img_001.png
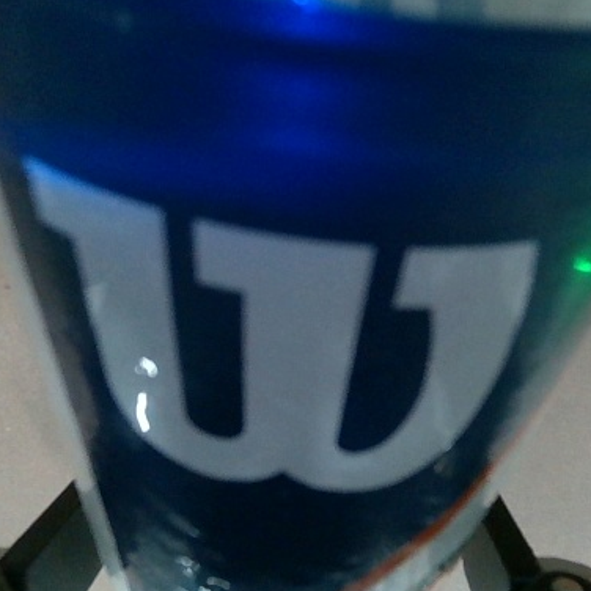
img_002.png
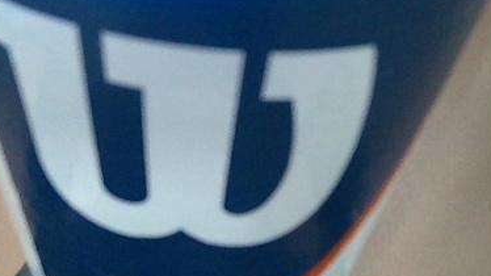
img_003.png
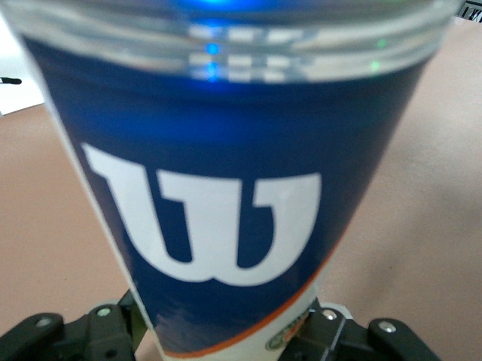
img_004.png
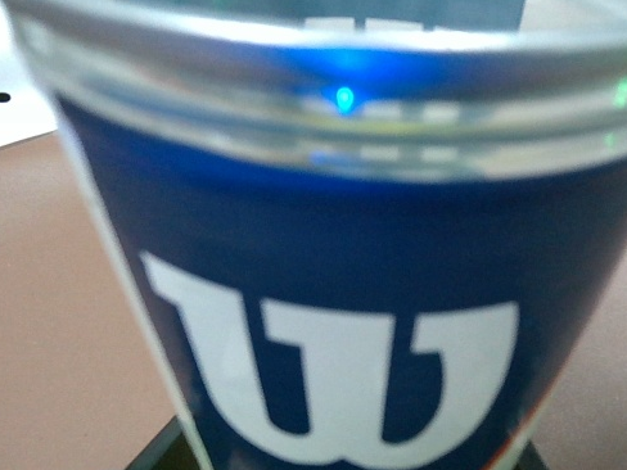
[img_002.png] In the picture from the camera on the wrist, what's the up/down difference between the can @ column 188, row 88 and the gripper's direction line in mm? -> up 71
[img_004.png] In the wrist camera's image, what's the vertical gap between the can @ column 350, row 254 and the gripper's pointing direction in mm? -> up 65
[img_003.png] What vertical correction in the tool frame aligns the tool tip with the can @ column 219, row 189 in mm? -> up 71
